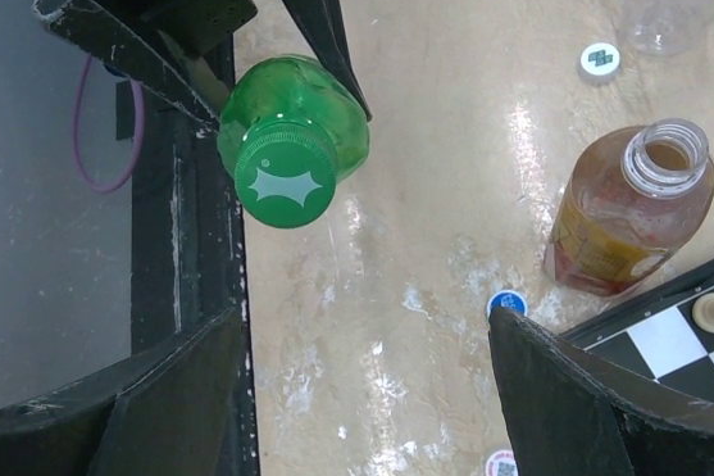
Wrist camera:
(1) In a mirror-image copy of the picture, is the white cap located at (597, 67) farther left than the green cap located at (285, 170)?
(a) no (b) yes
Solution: (b)
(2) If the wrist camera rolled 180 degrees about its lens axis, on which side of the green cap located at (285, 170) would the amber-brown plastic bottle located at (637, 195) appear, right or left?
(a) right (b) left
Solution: (b)
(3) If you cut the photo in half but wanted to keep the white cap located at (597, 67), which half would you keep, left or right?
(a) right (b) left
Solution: (a)
